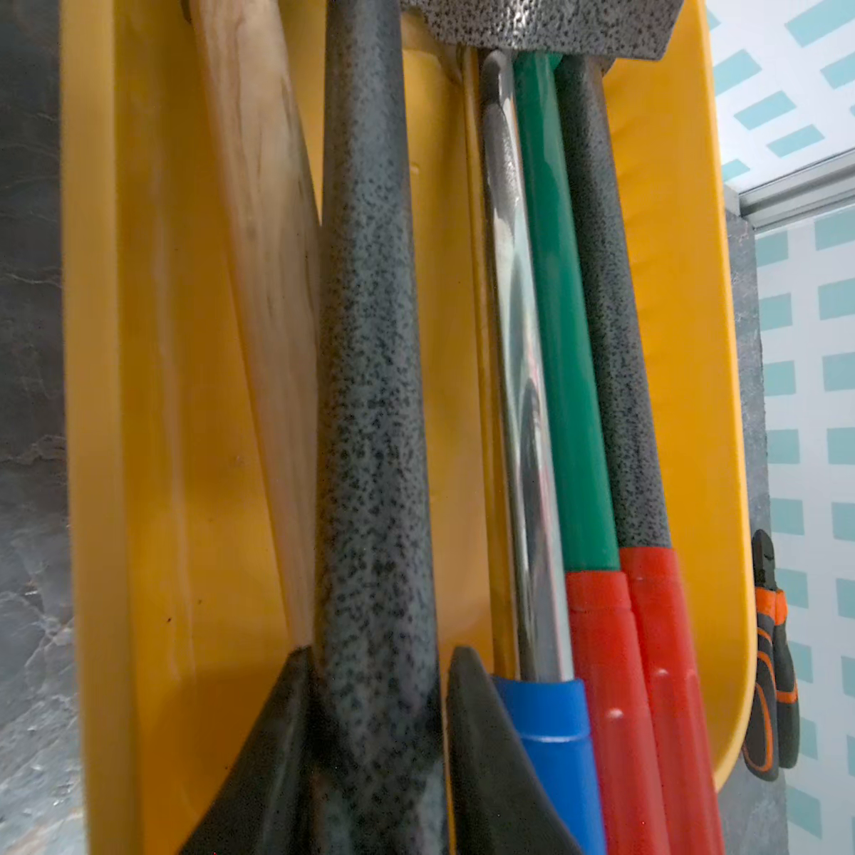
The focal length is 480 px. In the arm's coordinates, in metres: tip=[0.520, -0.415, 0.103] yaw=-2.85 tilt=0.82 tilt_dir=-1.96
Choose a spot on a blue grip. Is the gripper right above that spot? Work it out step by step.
Blue grip: pixel (549, 717)
Where the gripper would land: (252, 607)
Offset right in the image ≈ 0.053 m
Offset up in the image ≈ -0.019 m
Image right, in the arm's axes = (cos(yaw), sin(yaw)) = (cos(-2.85), sin(-2.85)) = (-0.958, -0.287)
Image up, in the arm's axes = (-sin(yaw), cos(yaw)) = (0.287, -0.958)
Move = offset right × image right + offset up × image up = 0.053 × (-0.958, -0.287) + (-0.019) × (0.287, -0.958) = (-0.056, 0.003) m
Target = tip + move = (0.520, -0.415) + (-0.056, 0.003) = (0.464, -0.412) m
Length of the move = √((-0.056)² + 0.003²) = 0.056 m
Lined up (within 0.02 m)? 0.056 ≥ 0.02, so no
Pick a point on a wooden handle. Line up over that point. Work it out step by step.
Wooden handle: pixel (241, 40)
Where the gripper would land: (252, 607)
Offset right in the image ≈ -0.022 m
Offset up in the image ≈ 0.148 m
Image right, in the arm's axes = (cos(yaw), sin(yaw)) = (cos(-2.85), sin(-2.85)) = (-0.958, -0.287)
Image up, in the arm's axes = (-sin(yaw), cos(yaw)) = (0.287, -0.958)
Move = offset right × image right + offset up × image up = -0.022 × (-0.958, -0.287) + 0.148 × (0.287, -0.958) = (0.064, -0.135) m
Target = tip + move = (0.520, -0.415) + (0.064, -0.135) = (0.584, -0.550) m
Length of the move = √(0.064² + (-0.135)²) = 0.149 m
Lined up already (within 0.02 m)? 0.149 ≥ 0.02, so no
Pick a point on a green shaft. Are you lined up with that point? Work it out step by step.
Green shaft: pixel (568, 369)
Where the gripper would land: (252, 607)
Offset right in the image ≈ 0.095 m
Offset up in the image ≈ 0.075 m
Image right, in the arm's axes = (cos(yaw), sin(yaw)) = (cos(-2.85), sin(-2.85)) = (-0.958, -0.287)
Image up, in the arm's axes = (-sin(yaw), cos(yaw)) = (0.287, -0.958)
Move = offset right × image right + offset up × image up = 0.095 × (-0.958, -0.287) + 0.075 × (0.287, -0.958) = (-0.069, -0.099) m
Target = tip + move = (0.520, -0.415) + (-0.069, -0.099) = (0.451, -0.514) m
Length of the move = √((-0.069)² + (-0.099)²) = 0.121 m
Lined up (within 0.02 m)? 0.121 ≥ 0.02, so no
